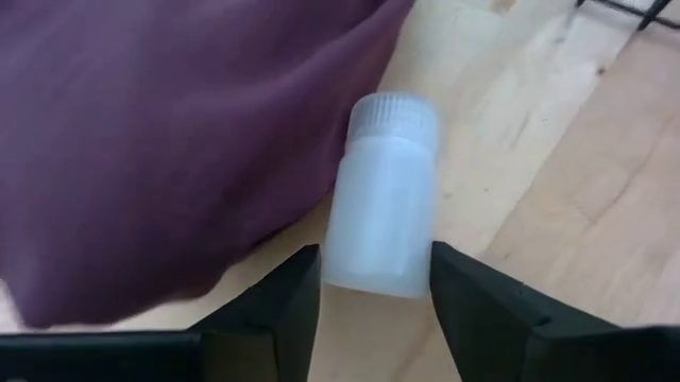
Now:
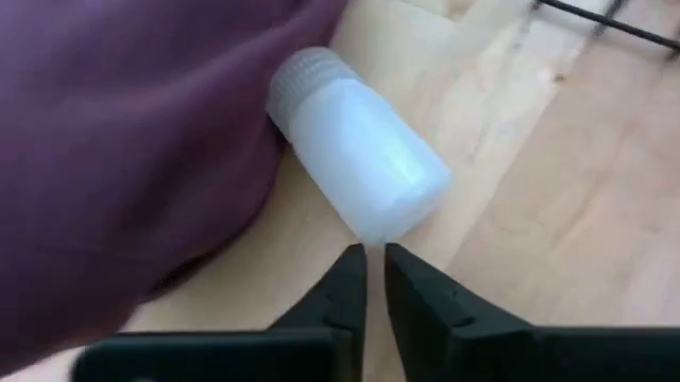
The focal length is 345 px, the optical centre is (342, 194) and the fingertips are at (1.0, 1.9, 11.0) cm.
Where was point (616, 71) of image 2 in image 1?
[659, 65]
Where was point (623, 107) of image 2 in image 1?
[664, 100]
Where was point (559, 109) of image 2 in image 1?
[600, 100]
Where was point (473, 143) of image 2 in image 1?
[515, 130]
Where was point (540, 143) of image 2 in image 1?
[580, 132]
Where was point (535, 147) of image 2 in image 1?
[575, 135]
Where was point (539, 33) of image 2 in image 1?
[582, 28]
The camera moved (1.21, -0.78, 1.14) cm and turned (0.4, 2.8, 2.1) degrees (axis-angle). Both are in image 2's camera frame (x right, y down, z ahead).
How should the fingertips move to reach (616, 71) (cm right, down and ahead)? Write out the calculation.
Same point in image 1: (659, 65)
Lens distortion: small
Corrected for the turn = (659, 65) rotated by (-0.4, -2.8, -2.1) degrees = (624, 62)
Parallax in y = 62 − 71 = -9 px, too small to triangulate
Estimated depth ≈ 13.1 cm
Right of the camera = (x − centre x) × depth / focal length = (616 − 342) × 13.1 / 345 = 10.4 cm
Down from the camera = (y − centre y) × depth / focal length = (71 − 194) × 13.1 / 345 = -4.7 cm
Offset = (right, down, depth) − fingertips = (10.4, -4.7, 13.1) − (1.0, 1.9, 11.0) = (9.4, -6.6, 2.1) cm
Between the fingers? no
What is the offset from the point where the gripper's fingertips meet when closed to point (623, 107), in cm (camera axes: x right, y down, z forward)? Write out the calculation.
Same point in image 1: (664, 100)
Lens distortion: small, but the shift is too small to rely on once the turn is undone
Estimated depth ≈ 12.5 cm
Right of the camera = (x − centre x) × depth / focal length = (623 − 342) × 12.5 / 345 = 10.2 cm
Down from the camera = (y − centre y) × depth / focal length = (107 − 194) × 12.5 / 345 = -3.2 cm
Offset = (right, down, depth) − fingertips = (10.2, -3.2, 12.5) − (1.0, 1.9, 11.0) = (9.2, -5.1, 1.5) cm
Between the fingers? no
